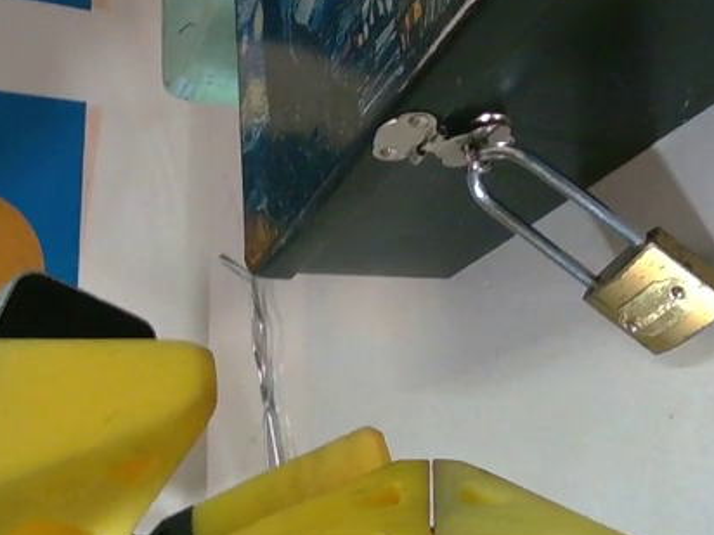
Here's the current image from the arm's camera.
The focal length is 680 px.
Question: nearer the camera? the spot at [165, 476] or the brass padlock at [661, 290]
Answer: The spot at [165, 476] is nearer the lens.

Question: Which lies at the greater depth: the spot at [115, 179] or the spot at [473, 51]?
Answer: The spot at [115, 179] is further away.

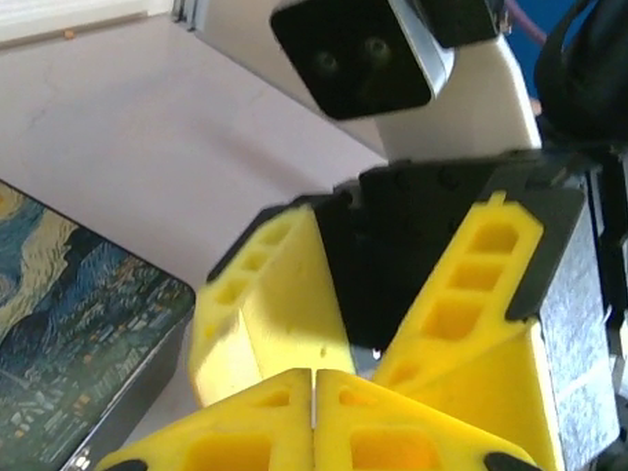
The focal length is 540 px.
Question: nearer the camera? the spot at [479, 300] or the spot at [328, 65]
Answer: The spot at [479, 300] is nearer the lens.

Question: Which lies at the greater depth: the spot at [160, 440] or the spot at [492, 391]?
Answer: The spot at [492, 391] is further away.

